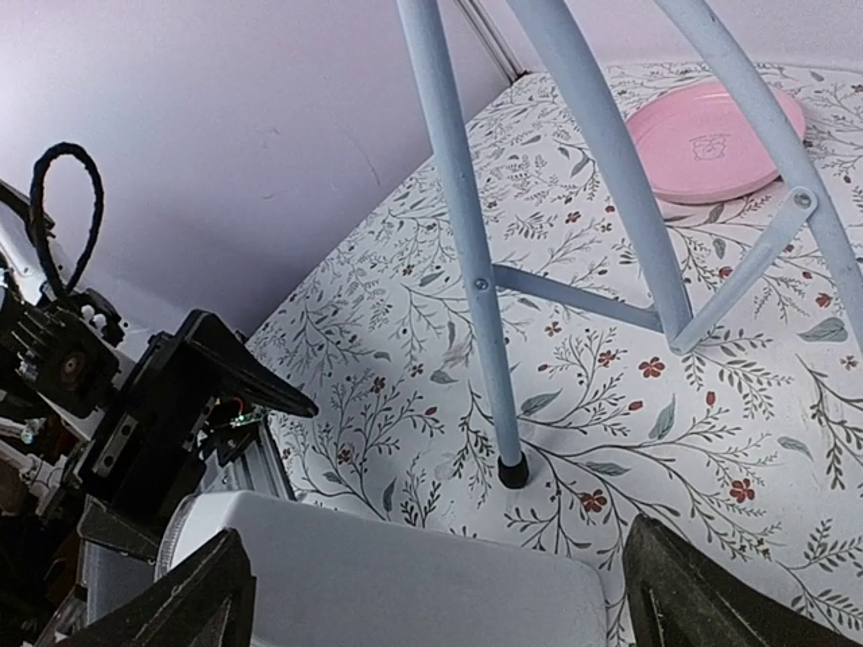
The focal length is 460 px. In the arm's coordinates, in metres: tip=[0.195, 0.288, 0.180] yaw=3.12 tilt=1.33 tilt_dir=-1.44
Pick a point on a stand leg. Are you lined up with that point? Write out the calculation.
Stand leg: pixel (456, 148)
Spot straight below the gripper: (623, 626)
Error right in the picture ~ 0.031 m (measured in the arm's xy plane; from this camera angle, the point appears left of the landing spot)
Error up in the picture ~ 0.123 m
Picture right, in the arm's axes = (cos(yaw), sin(yaw)) = (cos(3.12), sin(3.12)) = (-1.000, 0.022)
Picture up, in the arm's axes = (-sin(yaw), cos(yaw)) = (-0.022, -1.000)
Move = error right * picture right + error up * picture up = 0.031 * (-1.000, 0.022) + 0.123 * (-0.022, -1.000) = (-0.034, -0.122) m
Goal = tip + move = (0.195, 0.288) + (-0.034, -0.122) = (0.161, 0.166) m
Length of the move = sqrt((-0.034)**2 + (-0.122)**2) = 0.127 m
Lined up (within 0.02 m)? 0.127 >= 0.02, so no
